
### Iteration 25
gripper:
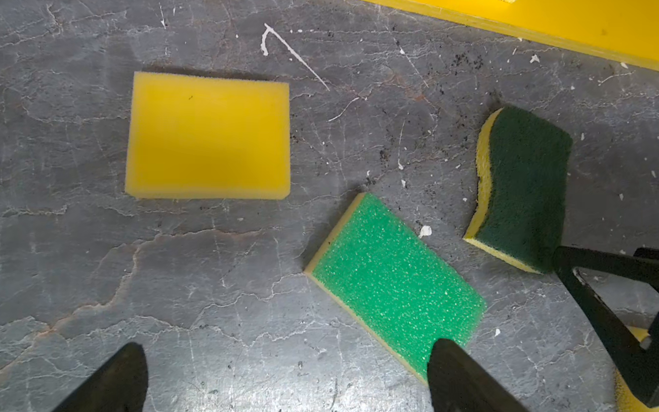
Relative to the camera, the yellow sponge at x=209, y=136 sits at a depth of 196 millimeters.
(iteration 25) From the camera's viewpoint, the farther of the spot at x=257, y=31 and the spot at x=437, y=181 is the spot at x=437, y=181.
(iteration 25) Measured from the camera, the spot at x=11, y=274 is 179 millimeters away.

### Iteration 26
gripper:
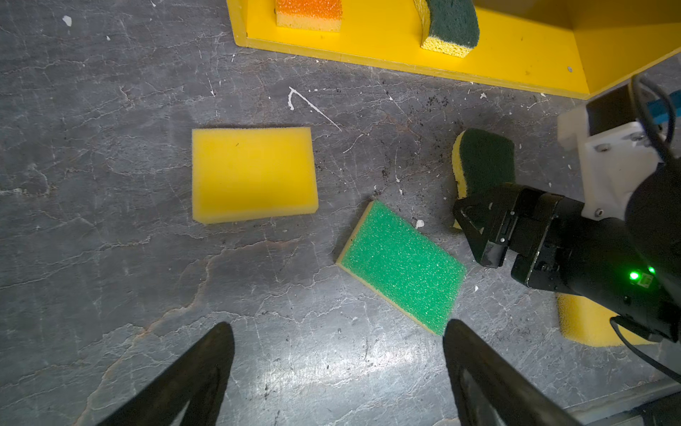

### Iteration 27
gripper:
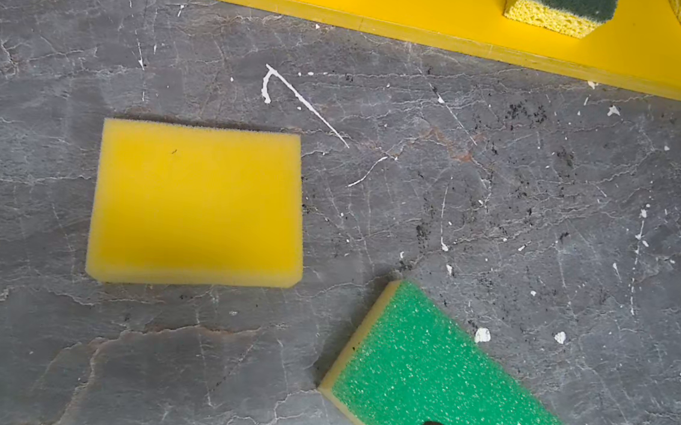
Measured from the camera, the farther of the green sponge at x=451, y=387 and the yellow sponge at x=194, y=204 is the green sponge.
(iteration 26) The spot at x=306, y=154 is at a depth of 214 millimeters.
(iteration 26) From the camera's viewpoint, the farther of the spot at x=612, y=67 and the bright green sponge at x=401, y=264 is the spot at x=612, y=67.

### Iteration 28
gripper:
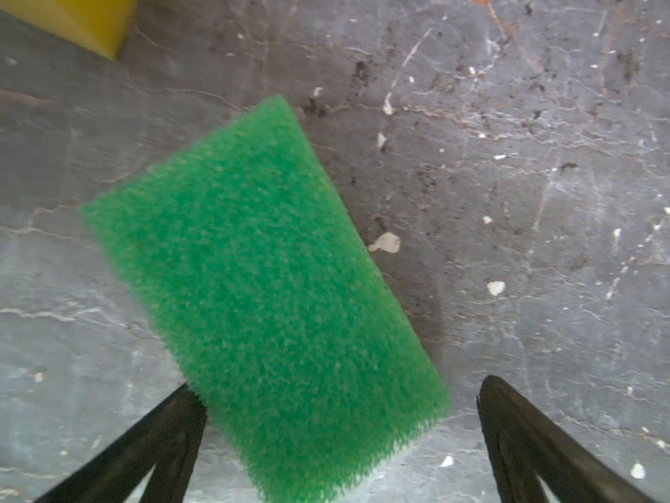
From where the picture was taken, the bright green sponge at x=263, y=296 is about 91 millimeters away.

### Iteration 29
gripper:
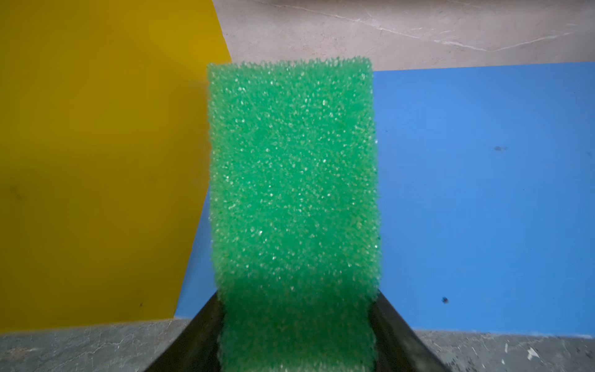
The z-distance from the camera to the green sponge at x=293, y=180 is 70 millimeters.
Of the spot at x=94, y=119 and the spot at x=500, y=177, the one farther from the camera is the spot at x=500, y=177.
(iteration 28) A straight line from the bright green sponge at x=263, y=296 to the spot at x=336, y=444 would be 53 millimeters long.
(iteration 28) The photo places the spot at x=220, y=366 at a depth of 91 millimeters.
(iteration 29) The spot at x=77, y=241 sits 71 millimeters from the camera.
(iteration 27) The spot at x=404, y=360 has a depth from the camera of 210 millimeters.
